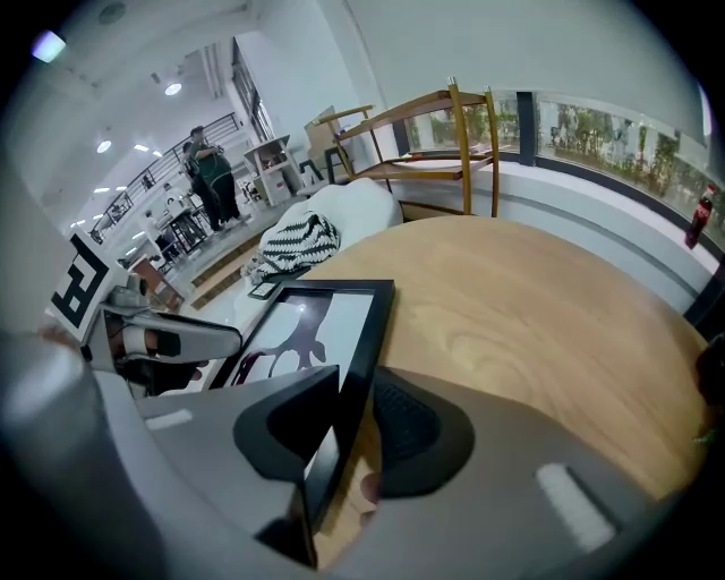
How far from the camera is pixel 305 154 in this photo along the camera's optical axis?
68.98 inches

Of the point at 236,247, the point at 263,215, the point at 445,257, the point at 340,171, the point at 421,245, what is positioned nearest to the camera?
the point at 445,257

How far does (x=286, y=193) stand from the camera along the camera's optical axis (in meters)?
2.052

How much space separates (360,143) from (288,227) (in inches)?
34.68

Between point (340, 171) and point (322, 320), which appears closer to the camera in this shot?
point (322, 320)

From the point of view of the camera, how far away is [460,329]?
11.8 cm

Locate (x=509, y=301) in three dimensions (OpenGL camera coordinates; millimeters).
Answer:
(127, -18, -117)

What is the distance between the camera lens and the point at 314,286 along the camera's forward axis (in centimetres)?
16.3

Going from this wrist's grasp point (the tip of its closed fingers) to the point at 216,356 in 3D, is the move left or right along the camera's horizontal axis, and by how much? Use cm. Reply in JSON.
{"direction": "left", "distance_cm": 11.8}

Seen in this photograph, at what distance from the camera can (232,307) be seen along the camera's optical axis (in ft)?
3.553

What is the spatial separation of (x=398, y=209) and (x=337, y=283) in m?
0.442

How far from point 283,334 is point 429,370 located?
0.402 feet

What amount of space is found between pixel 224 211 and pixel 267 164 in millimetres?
899

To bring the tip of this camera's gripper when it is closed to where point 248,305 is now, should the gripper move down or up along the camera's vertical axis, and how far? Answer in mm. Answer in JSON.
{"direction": "down", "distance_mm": 50}

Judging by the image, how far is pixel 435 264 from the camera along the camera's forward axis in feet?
0.576

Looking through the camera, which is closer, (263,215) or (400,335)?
(400,335)

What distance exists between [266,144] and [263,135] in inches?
138.27

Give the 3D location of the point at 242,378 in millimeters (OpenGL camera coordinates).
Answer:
(-116, -99, -140)

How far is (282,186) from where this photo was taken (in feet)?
6.526

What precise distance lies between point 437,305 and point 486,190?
2.731 feet

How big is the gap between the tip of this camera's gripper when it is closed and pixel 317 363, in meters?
0.030

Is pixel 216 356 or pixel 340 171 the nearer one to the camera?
pixel 216 356

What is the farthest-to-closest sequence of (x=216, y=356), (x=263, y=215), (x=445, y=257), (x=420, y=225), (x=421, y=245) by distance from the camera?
1. (x=263, y=215)
2. (x=420, y=225)
3. (x=421, y=245)
4. (x=445, y=257)
5. (x=216, y=356)

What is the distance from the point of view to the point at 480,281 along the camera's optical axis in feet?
0.464

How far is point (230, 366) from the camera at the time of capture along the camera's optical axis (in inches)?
5.68

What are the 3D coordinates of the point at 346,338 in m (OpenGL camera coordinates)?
(-0.010, -0.044, -0.128)

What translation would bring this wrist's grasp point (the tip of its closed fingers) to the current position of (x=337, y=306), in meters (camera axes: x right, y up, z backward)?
(-0.012, 0.031, -0.040)
